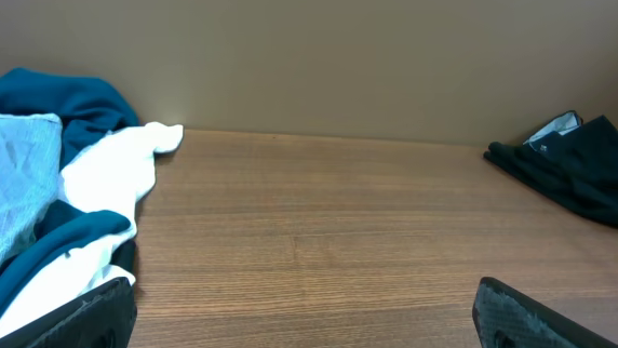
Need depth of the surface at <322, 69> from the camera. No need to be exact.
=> 573 mm
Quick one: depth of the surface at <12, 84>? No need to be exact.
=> 461 mm
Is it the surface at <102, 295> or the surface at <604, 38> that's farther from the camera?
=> The surface at <604, 38>
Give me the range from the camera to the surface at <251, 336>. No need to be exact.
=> 277 mm
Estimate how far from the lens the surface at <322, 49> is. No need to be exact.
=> 553 mm
